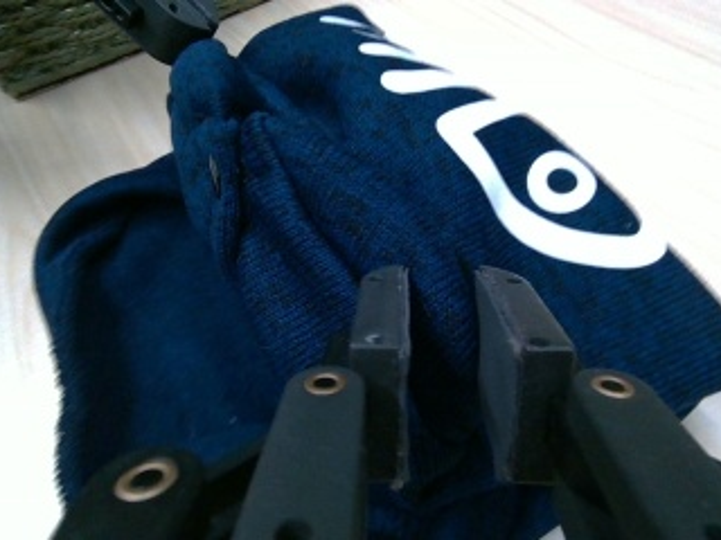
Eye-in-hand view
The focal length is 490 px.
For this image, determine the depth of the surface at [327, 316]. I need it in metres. It's 0.105 metres away.
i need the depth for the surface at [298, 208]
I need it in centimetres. I'd say 12.1 centimetres.
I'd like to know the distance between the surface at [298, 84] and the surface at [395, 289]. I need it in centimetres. Roughly 11.1 centimetres.
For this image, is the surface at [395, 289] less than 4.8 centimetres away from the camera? nope
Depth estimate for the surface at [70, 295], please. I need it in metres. Depth: 0.188 metres.
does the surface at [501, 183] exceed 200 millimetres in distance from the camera nope
